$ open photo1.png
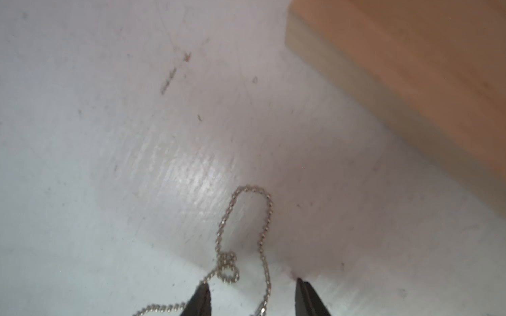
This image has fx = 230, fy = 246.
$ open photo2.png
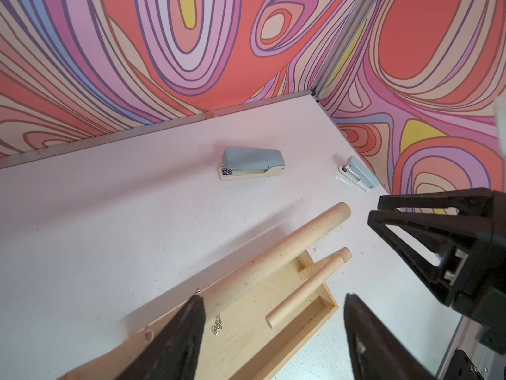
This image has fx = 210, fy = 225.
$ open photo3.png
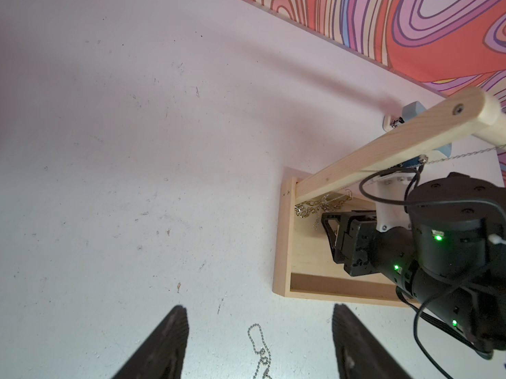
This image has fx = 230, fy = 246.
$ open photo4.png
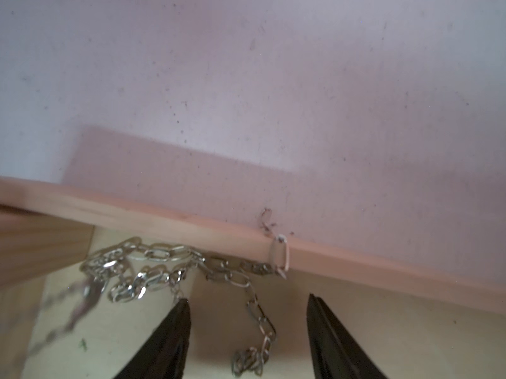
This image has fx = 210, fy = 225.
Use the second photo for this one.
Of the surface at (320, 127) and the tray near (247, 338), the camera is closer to the tray near (247, 338).
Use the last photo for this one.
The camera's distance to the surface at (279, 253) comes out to 7.4 cm.
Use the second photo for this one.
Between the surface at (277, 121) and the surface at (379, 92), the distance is 30.9 cm.
